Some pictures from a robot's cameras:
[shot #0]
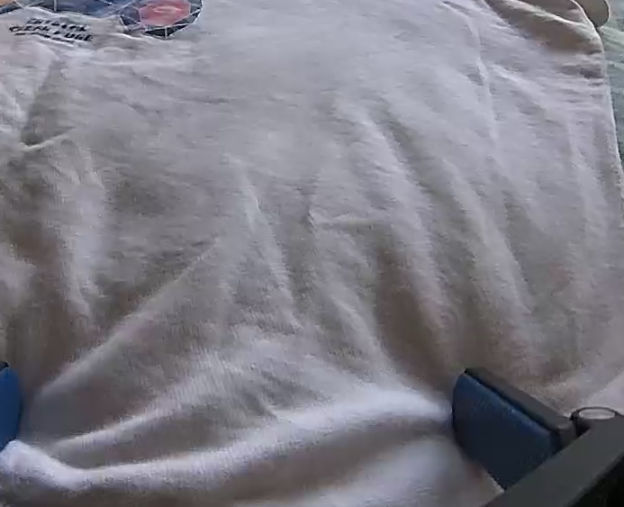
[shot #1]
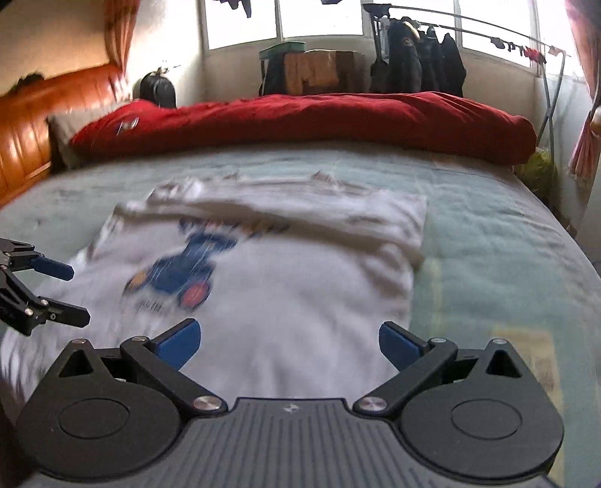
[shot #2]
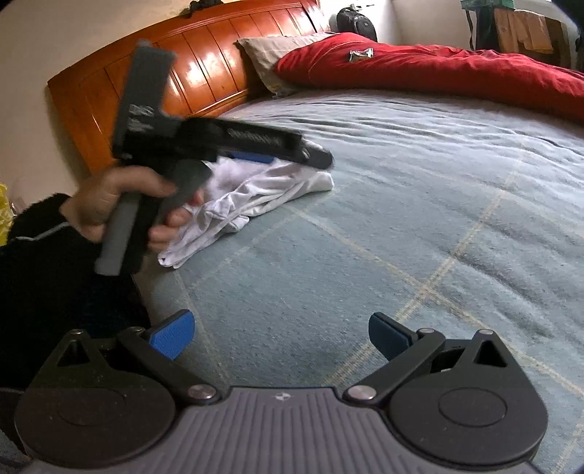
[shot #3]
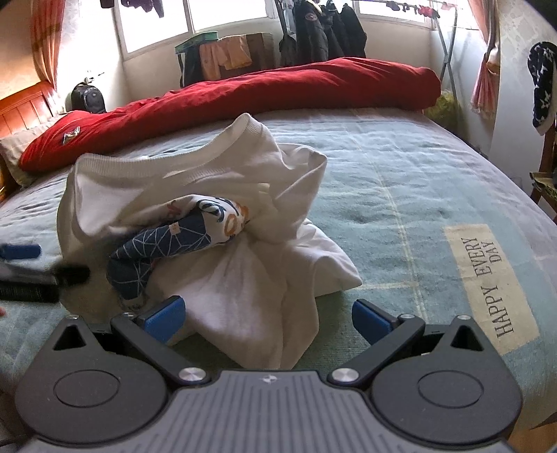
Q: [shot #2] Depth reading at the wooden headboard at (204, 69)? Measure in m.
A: Estimated at 0.935 meters.
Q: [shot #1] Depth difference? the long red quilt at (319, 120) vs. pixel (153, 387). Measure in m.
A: The gap is 0.597 meters.
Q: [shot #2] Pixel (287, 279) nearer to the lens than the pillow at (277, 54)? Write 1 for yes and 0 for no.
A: 1
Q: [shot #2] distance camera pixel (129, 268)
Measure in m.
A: 0.199 meters from the camera.
